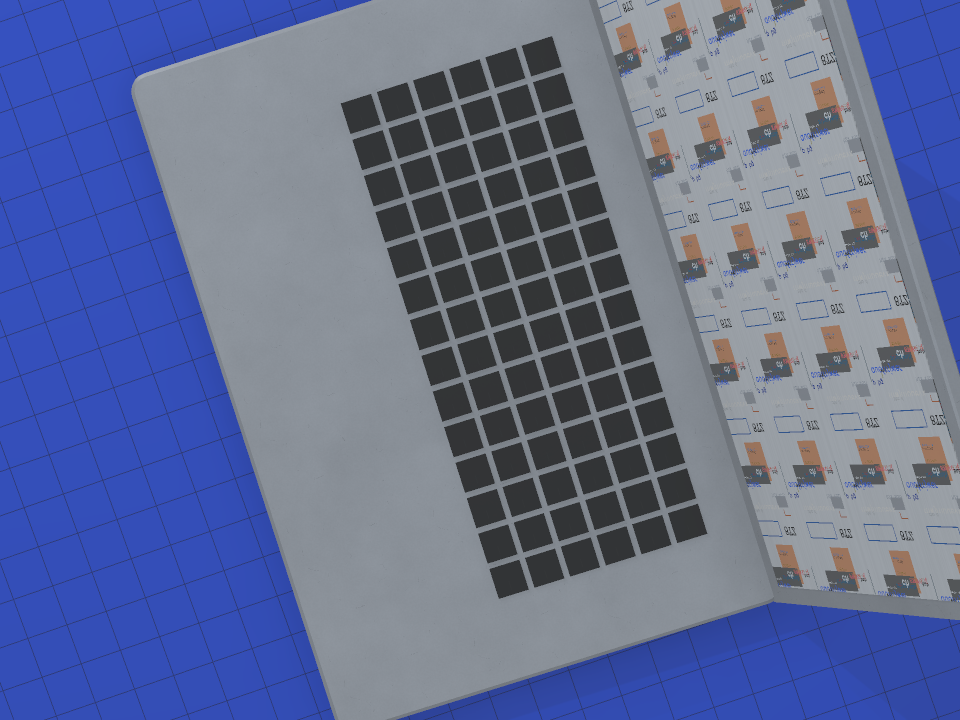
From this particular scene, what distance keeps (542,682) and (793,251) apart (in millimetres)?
282

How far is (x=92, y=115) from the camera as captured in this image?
3.981 feet

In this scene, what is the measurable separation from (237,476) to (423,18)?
25.1 centimetres

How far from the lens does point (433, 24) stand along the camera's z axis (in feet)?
3.928

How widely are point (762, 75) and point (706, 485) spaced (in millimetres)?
241

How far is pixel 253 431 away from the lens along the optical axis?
1213 mm

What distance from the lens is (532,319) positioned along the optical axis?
1.209 metres

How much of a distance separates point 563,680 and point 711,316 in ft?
0.677

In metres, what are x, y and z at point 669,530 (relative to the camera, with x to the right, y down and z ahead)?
(0.096, 0.087, 1.217)

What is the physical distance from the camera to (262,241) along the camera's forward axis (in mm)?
1206

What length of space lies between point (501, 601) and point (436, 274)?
0.557 feet

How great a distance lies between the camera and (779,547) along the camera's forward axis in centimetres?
119.5

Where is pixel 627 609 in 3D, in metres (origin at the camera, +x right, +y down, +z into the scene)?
(0.075, 0.127, 1.220)

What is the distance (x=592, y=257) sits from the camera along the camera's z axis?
120.6 centimetres

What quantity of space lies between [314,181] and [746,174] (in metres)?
0.228

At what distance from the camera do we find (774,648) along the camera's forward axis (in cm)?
123.3

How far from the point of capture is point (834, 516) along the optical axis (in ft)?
3.723

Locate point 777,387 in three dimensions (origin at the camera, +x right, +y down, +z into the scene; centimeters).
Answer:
(14.2, 1.3, 114.5)
